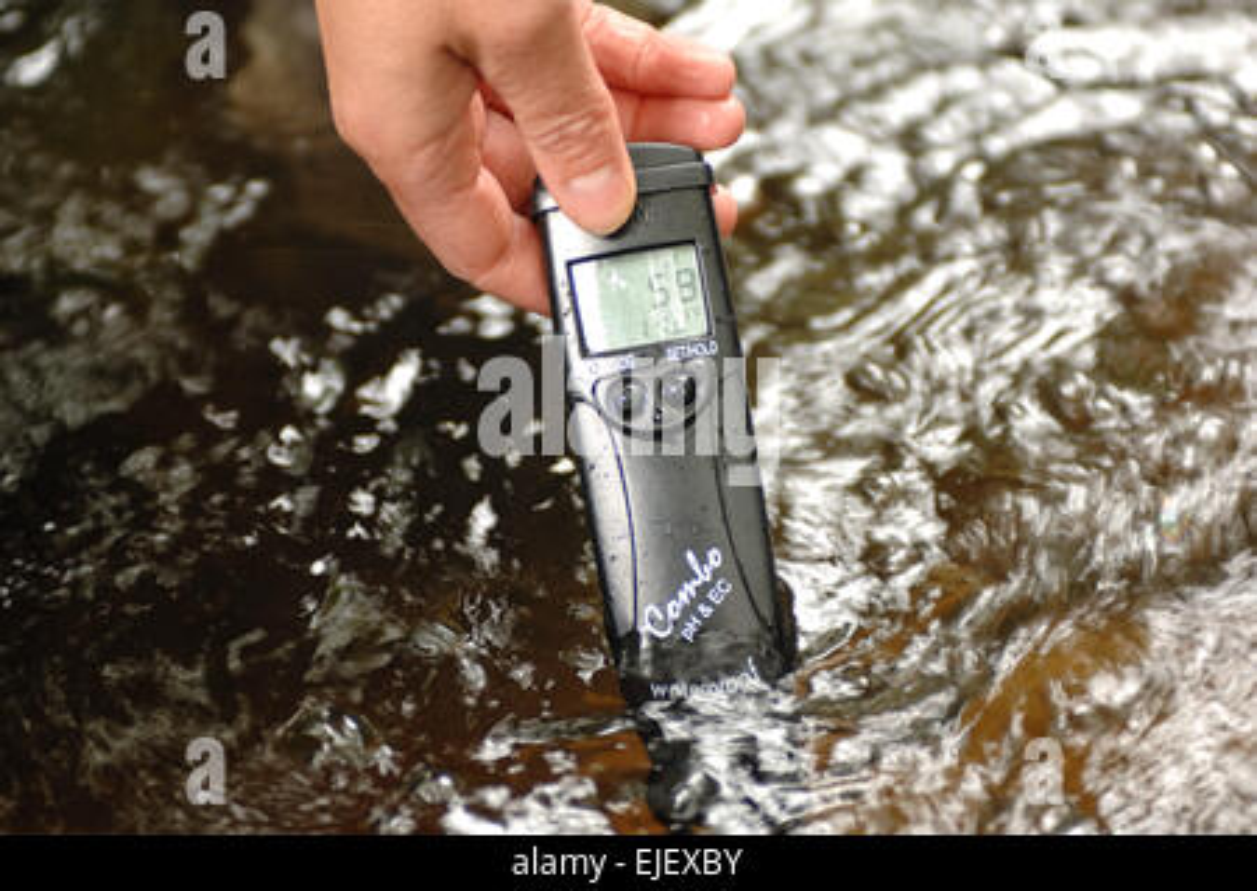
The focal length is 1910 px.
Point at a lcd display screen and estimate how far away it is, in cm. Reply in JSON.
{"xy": [641, 297], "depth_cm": 42.5}
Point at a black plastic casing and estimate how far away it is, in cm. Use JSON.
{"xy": [663, 462], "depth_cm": 41.7}
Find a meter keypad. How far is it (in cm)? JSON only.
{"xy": [655, 395], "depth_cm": 42.1}
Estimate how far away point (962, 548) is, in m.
0.432
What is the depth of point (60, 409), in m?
0.477
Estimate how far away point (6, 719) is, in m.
0.406
